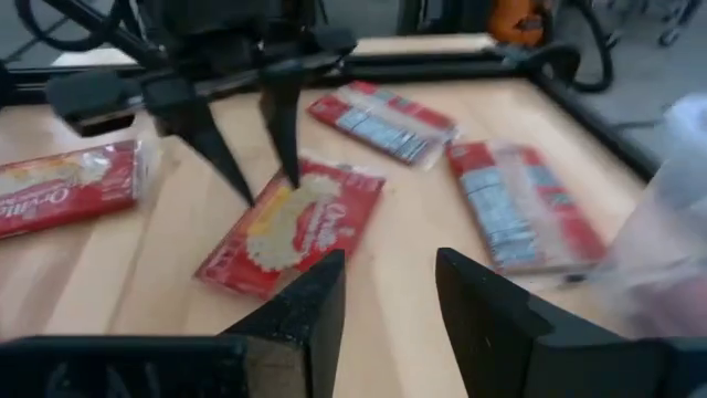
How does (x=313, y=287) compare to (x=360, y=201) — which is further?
(x=360, y=201)

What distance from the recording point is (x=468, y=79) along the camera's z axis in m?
0.538

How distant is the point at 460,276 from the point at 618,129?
1.482 feet

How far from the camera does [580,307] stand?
26.4 centimetres

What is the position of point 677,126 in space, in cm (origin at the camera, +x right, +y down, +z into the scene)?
(16.2, -3.7, 17.8)

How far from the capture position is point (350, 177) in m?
0.347

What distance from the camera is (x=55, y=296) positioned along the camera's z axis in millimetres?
259

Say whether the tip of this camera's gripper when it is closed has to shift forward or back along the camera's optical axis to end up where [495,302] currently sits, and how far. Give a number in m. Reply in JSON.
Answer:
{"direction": "back", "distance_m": 0.039}

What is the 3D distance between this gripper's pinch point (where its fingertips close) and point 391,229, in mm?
208

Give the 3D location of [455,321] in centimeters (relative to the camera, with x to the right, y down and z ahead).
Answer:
(2.5, 3.0, 8.9)

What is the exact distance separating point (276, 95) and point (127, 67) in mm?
387

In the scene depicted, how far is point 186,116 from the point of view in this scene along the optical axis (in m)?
0.206

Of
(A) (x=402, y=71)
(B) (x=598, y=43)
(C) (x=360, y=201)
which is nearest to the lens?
(C) (x=360, y=201)

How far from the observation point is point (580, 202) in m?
0.348

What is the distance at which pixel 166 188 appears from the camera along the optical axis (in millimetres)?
346

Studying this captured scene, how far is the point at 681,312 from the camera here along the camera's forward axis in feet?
0.666

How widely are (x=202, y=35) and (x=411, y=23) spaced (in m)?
2.616

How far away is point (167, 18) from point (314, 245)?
177 millimetres

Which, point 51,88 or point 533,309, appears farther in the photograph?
point 51,88

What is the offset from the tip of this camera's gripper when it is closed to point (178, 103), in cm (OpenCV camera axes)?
(-10.9, -7.3, 8.9)

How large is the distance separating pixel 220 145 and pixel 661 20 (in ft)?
13.528

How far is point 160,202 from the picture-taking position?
0.332 m

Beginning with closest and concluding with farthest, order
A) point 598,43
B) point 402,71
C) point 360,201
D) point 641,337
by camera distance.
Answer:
point 641,337 → point 360,201 → point 402,71 → point 598,43

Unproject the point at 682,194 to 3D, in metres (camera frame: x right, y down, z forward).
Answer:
(0.174, -0.004, 0.189)

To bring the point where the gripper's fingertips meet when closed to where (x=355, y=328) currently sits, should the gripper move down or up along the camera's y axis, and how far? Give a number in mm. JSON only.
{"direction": "down", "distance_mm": 70}

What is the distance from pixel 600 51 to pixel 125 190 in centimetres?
302.5

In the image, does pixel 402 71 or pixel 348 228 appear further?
pixel 402 71
